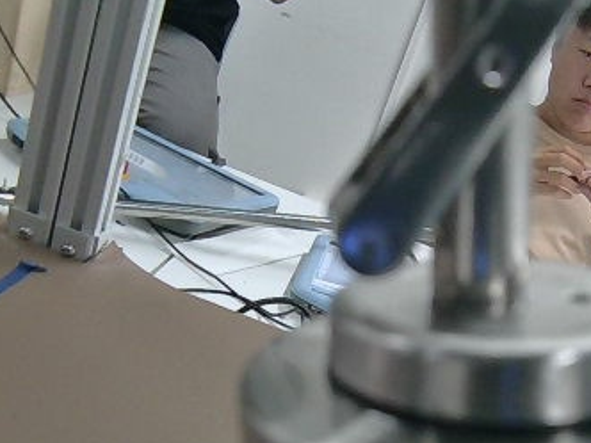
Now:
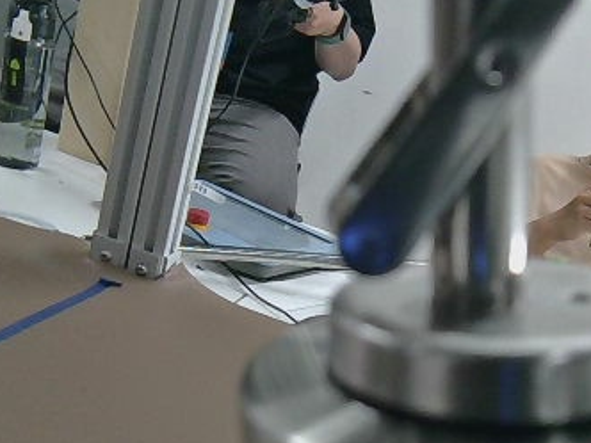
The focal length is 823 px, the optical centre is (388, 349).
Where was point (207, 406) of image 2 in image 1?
[157, 428]
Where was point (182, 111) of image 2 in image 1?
[117, 70]
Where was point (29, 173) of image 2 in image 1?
out of view
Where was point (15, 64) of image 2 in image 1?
out of view
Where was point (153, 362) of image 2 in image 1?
[91, 371]
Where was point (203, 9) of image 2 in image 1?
out of view
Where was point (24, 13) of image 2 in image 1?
out of view
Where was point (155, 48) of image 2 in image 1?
out of view
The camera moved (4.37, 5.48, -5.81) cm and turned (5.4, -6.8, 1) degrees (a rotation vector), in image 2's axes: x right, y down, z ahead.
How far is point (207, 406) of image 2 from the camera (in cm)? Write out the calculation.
Same point in image 1: (157, 428)
Lens distortion: small
With the camera's turn undone = (157, 428) rotated by (-5.4, 6.8, -1) degrees = (259, 507)
Parallax in y = 507 - 406 = 101 px
Pixels from centre = 507 - 349 = 158 px
Depth = (focal length * move down - pixels from centre * move ahead) / parallax = (823 * 5.48 - 158 * (-5.81)) / 101 = (4510.04 - (-917.98)) / 101 = 5428.02 / 101 = 53.7 cm
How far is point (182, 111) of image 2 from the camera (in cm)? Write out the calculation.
Same point in image 1: (117, 70)
Lens distortion: small
With the camera's turn undone = (117, 70) rotated by (-5.4, 6.8, -1) degrees = (223, 165)
Parallax in y = 165 - 111 = 54 px
Pixels from centre = 165 - 349 = -184 px
Depth = (focal length * move down - pixels from centre * move ahead) / parallax = (823 * 5.48 - (-184) * (-5.81)) / 54 = (4510.04 - 1069.04) / 54 = 3441 / 54 = 63.7 cm
